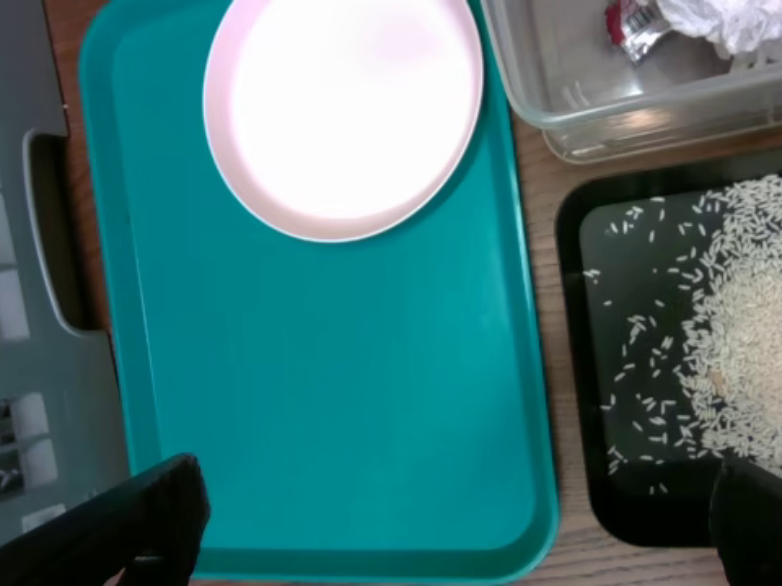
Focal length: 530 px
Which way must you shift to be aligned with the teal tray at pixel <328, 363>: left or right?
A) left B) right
A) left
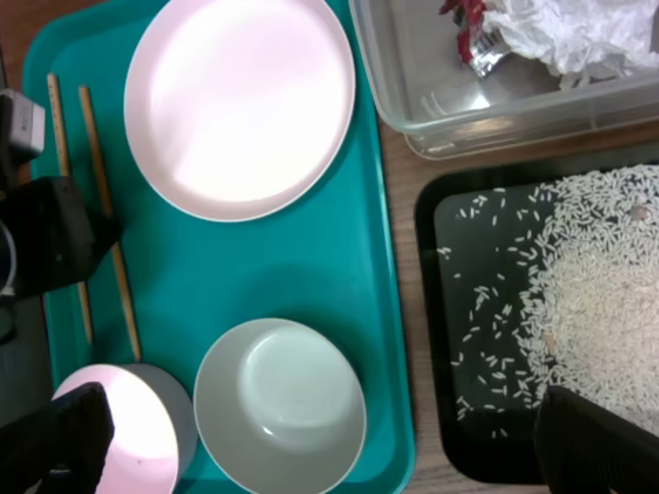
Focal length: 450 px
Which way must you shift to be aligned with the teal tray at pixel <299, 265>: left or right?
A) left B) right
A) left
